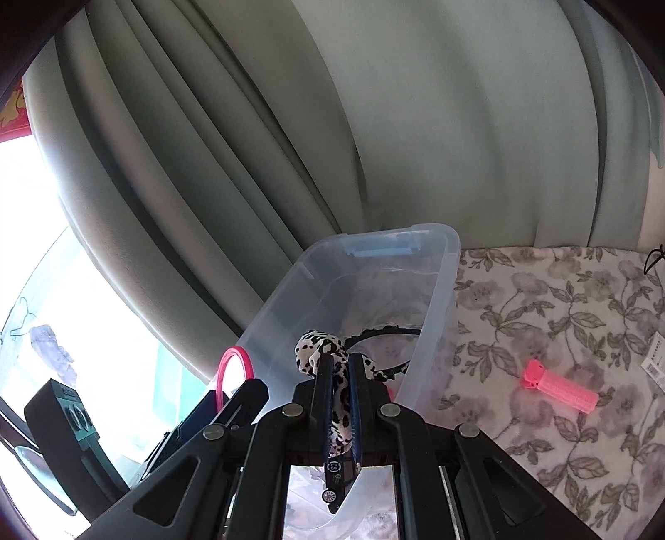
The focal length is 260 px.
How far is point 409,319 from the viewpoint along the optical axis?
1.253ft

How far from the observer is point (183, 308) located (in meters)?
0.261

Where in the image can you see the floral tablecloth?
(582, 299)

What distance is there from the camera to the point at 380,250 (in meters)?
0.308

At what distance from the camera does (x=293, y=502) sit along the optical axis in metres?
0.251

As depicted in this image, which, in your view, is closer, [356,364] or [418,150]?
[356,364]

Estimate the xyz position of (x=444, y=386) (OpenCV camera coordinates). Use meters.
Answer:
(0.135, 0.118, 0.282)

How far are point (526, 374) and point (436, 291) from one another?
16.1 centimetres

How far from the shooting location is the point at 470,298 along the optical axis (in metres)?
0.357

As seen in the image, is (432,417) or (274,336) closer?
(432,417)

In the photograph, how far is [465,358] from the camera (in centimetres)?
29.8

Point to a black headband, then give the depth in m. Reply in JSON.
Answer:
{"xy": [387, 330], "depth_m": 0.378}

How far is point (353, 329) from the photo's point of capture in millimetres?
410

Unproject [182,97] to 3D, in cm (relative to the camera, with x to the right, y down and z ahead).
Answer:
(-22.5, -28.3, 23.9)

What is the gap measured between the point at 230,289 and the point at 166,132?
0.237 m

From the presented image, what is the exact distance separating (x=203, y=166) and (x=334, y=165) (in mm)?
204

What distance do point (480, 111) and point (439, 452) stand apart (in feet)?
1.172

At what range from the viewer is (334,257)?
1.149 feet

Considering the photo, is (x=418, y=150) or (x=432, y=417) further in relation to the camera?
(x=418, y=150)

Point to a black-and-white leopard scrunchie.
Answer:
(318, 347)

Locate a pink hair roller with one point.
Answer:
(559, 391)
